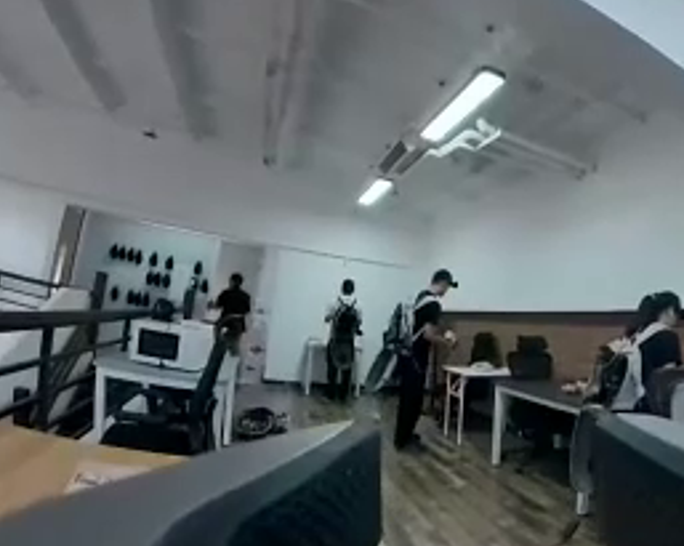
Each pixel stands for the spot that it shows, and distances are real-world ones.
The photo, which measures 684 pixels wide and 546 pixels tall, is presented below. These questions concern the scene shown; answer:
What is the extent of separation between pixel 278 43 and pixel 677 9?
10.535 feet

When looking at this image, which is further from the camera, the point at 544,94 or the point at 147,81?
the point at 147,81

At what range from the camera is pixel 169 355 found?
256.2 centimetres

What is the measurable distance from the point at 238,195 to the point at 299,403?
3.028 m

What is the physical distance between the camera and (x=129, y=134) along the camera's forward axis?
600.3 cm

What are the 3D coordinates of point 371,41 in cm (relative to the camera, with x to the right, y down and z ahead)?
(14.7, -192.2, 308.2)

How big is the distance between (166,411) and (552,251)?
396.0 centimetres

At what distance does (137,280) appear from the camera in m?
6.442

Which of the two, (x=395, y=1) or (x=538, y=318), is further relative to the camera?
(x=538, y=318)

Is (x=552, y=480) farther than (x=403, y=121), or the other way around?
(x=403, y=121)

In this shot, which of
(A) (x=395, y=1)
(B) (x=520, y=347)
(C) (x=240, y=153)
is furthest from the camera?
(C) (x=240, y=153)

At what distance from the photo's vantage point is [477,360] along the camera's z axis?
4.847 metres

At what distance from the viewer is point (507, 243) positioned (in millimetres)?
4440

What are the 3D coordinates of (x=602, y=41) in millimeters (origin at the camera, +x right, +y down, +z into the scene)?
(761, -727, 929)

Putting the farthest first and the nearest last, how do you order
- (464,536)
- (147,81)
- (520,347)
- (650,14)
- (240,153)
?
(240,153), (147,81), (520,347), (464,536), (650,14)

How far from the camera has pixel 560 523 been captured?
6.743 feet

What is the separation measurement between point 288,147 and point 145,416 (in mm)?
4409

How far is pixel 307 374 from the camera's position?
585.8cm

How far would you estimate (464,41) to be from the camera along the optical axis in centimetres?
271.6

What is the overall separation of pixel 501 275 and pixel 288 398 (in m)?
3.204

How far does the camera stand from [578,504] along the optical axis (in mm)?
2174

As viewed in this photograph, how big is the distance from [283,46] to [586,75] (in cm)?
253.2

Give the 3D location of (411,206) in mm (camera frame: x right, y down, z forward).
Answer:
(997, -989, 5895)
